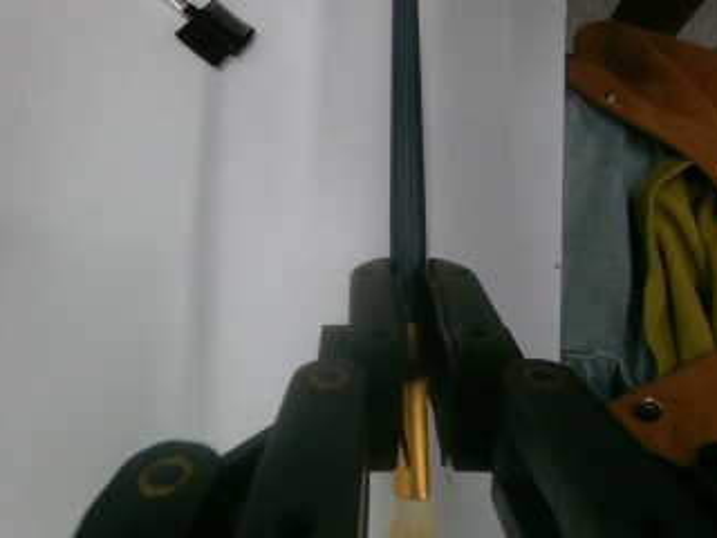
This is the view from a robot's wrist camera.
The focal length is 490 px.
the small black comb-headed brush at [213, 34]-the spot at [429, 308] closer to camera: The spot at [429, 308].
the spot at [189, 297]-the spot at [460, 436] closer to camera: The spot at [460, 436].
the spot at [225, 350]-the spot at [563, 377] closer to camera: The spot at [563, 377].
